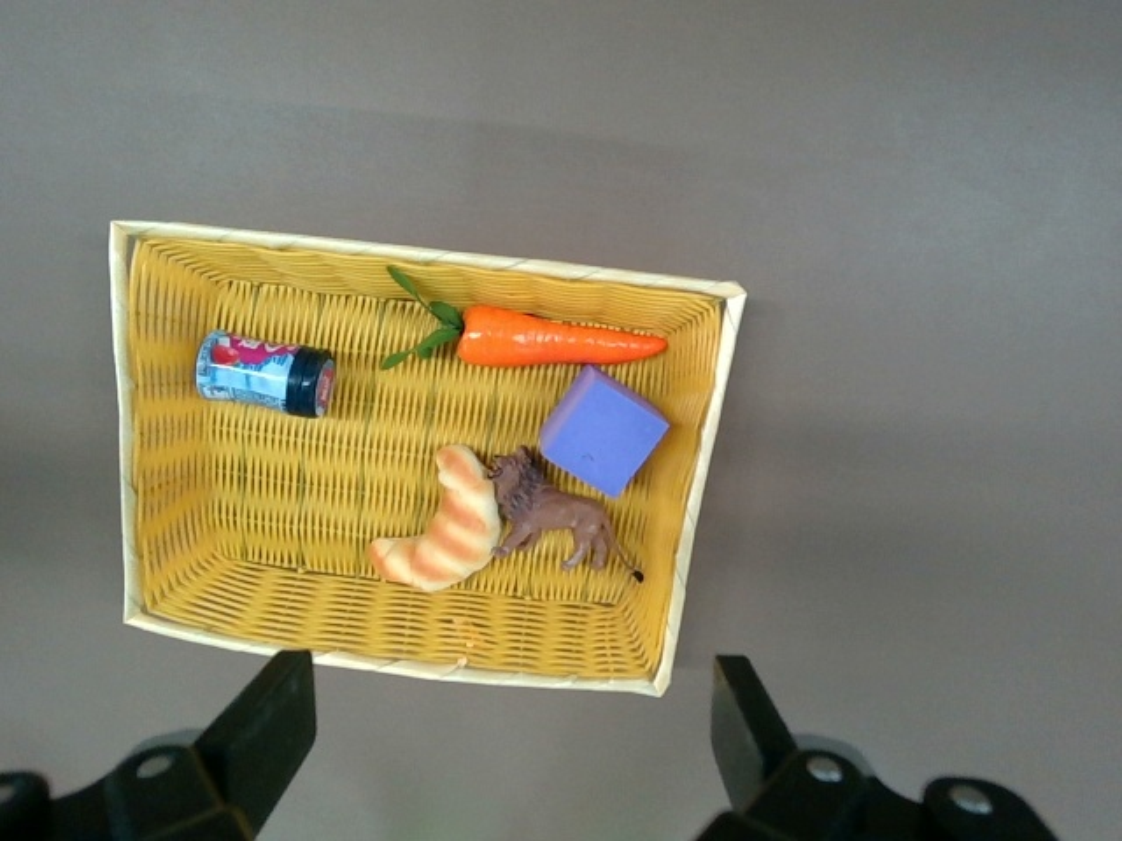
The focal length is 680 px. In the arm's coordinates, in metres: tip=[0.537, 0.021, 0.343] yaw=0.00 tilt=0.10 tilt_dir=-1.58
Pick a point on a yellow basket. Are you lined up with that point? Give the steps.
Yellow basket: pixel (423, 263)
Spot straight below the gripper: (546, 405)
Offset right in the image ≈ -0.073 m
Offset up in the image ≈ 0.101 m
Image right, in the arm's axes = (cos(yaw), sin(yaw)) = (cos(0.00), sin(0.00)) = (1.000, 0.000)
Image up, in the arm's axes = (-sin(yaw), cos(yaw)) = (0.000, 1.000)
Move = offset right * image right + offset up * image up = -0.073 * (1.000, 0.000) + 0.101 * (0.000, 1.000) = (-0.073, 0.101) m
Target = tip + move = (0.537, 0.021) + (-0.073, 0.101) = (0.464, 0.122) m
Distance to move = sqrt((-0.073)^2 + 0.101^2) = 0.125 m
Lined up (within 0.02 m)? 0.125 >= 0.02, so no
